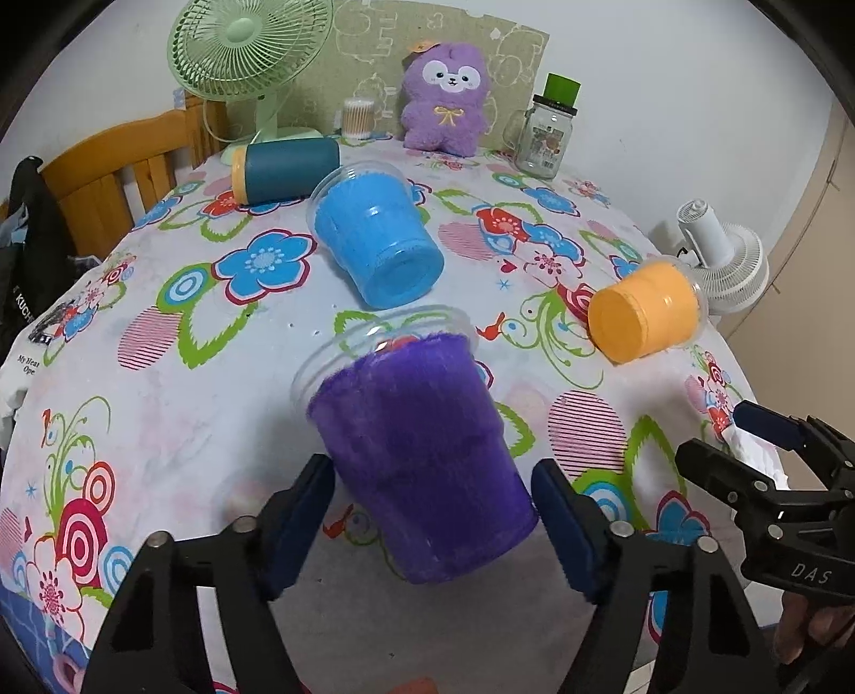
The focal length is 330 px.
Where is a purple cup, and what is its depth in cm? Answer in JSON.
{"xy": [417, 459], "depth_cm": 9.2}
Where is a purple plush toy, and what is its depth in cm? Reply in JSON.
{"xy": [447, 99], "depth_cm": 36.8}
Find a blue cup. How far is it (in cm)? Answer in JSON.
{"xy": [377, 241], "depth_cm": 16.8}
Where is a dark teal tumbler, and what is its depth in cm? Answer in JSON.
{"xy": [286, 168], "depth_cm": 24.9}
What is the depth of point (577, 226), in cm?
34.7
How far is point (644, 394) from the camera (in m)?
0.199
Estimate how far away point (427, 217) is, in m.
0.288
